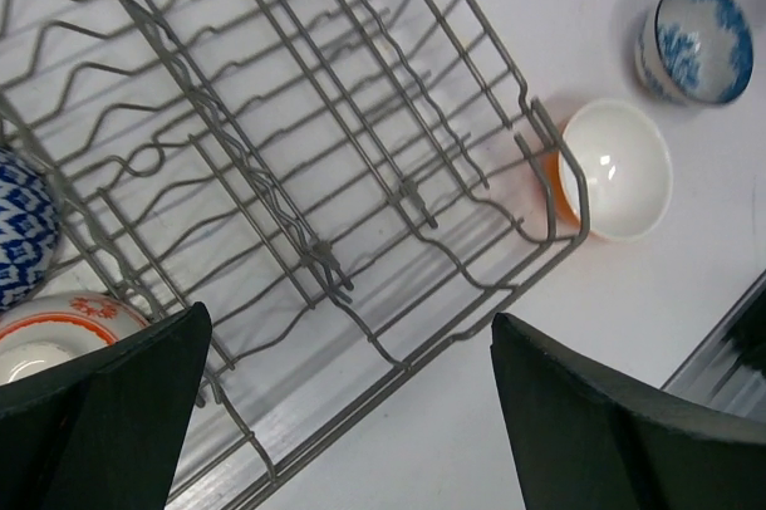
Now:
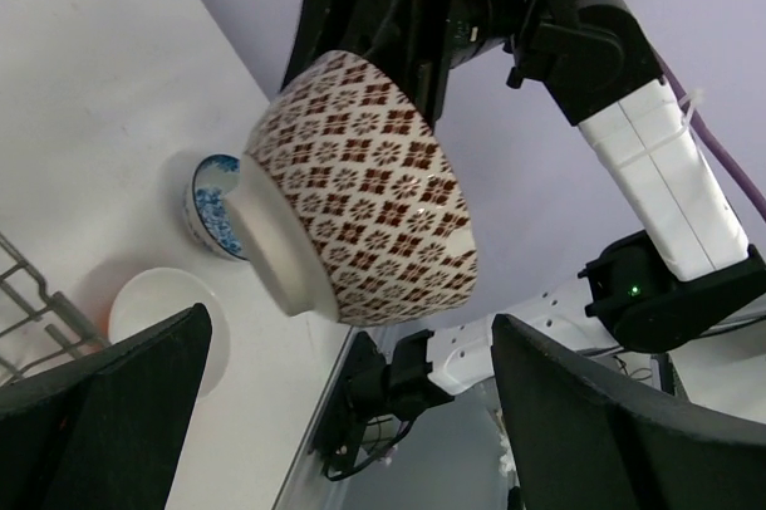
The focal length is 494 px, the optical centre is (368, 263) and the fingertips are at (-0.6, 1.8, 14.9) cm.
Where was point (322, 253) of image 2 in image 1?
out of view
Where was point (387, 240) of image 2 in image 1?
out of view
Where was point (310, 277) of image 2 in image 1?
out of view
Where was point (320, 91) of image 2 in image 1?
out of view
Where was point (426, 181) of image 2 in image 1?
out of view
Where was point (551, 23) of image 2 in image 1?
out of view
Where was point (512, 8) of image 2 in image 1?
out of view
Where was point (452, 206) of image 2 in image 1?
out of view
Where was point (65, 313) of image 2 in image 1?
[538, 119]
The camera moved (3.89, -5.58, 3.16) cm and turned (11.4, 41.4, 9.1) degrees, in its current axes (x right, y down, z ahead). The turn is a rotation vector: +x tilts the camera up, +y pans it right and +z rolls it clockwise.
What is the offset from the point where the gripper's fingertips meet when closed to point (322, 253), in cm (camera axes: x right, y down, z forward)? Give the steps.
In image 1: out of view, so can't triangulate
Depth ≈ 16.1 cm
Right of the camera = (x − centre x) × depth ÷ focal length = (322 − 368) × 16.1 ÷ 494 = -1.5 cm
Down from the camera = (y − centre y) × depth ÷ focal length = (253 − 263) × 16.1 ÷ 494 = -0.3 cm
Offset = (right, down, depth) − fingertips = (-1.5, -0.3, 16.1) − (-0.6, 1.8, 14.9) = (-0.9, -2.1, 1.2) cm
Would closing now pinch that exact spot? no
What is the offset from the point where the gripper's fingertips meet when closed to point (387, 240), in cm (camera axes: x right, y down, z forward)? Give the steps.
In image 1: out of view, so can't triangulate
Depth ≈ 15.8 cm
Right of the camera = (x − centre x) × depth ÷ focal length = (387 − 368) × 15.8 ÷ 494 = 0.6 cm
Down from the camera = (y − centre y) × depth ÷ focal length = (240 − 263) × 15.8 ÷ 494 = -0.7 cm
Offset = (right, down, depth) − fingertips = (0.6, -0.7, 15.8) − (-0.6, 1.8, 14.9) = (1.2, -2.5, 0.9) cm
Would closing now pinch that exact spot? no
